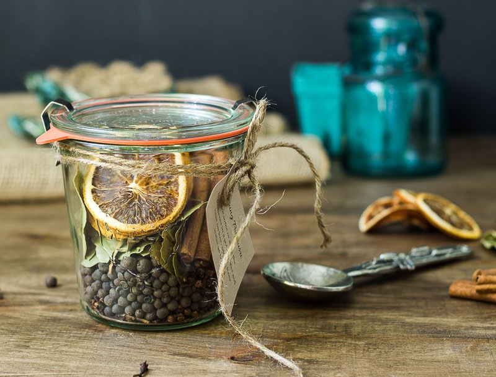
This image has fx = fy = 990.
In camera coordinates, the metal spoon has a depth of 0.557 meters.
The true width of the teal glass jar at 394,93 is 0.086 meters.
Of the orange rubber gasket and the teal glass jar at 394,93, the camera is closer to the orange rubber gasket.
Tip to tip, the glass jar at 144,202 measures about 0.119 meters.
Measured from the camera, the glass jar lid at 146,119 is 0.527 meters away.
